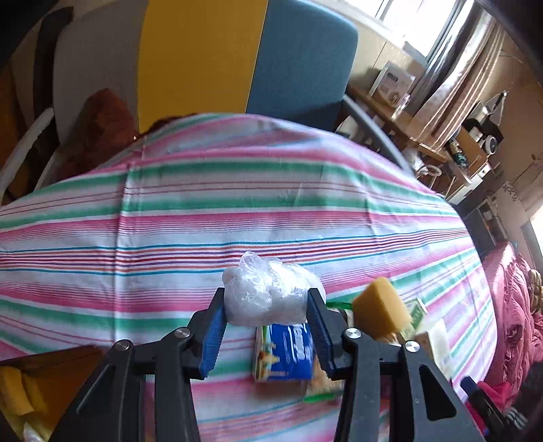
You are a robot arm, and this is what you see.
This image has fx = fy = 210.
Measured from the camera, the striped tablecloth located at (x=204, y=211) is 235 millimeters away.
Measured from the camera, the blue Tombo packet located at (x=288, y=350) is 163 millimeters away.
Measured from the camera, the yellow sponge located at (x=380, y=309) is 186 millimeters away.
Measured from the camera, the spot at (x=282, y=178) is 260 millimeters away.
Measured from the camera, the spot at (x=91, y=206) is 195 millimeters away.
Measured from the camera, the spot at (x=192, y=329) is 79 millimeters away.
